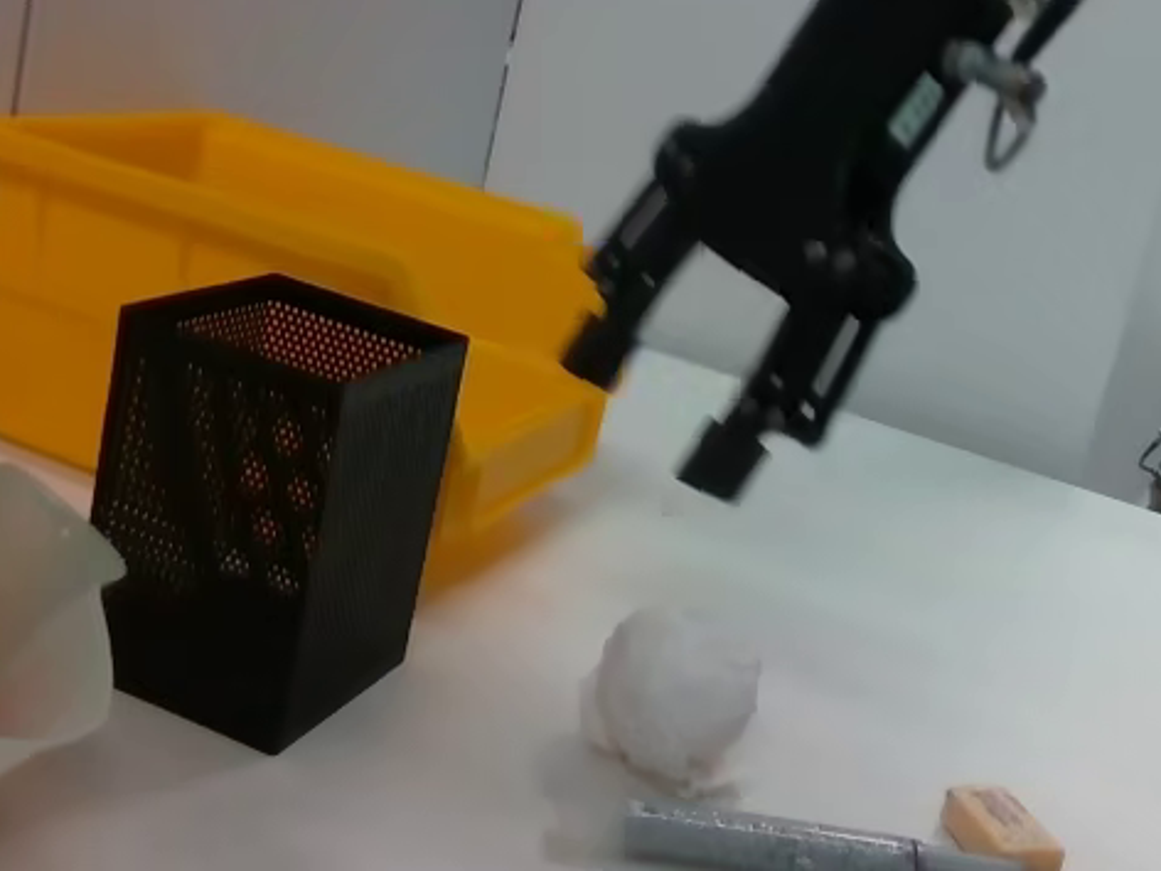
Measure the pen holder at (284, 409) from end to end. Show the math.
True size: about 13.6 cm
Edge pixels: (214, 730), (303, 283)
Size in pixels = sqrt((303 - 214)^2 + (730 - 283)^2) = 456 px
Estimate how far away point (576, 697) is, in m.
0.485
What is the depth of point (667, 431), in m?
0.775
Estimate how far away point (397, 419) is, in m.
0.420
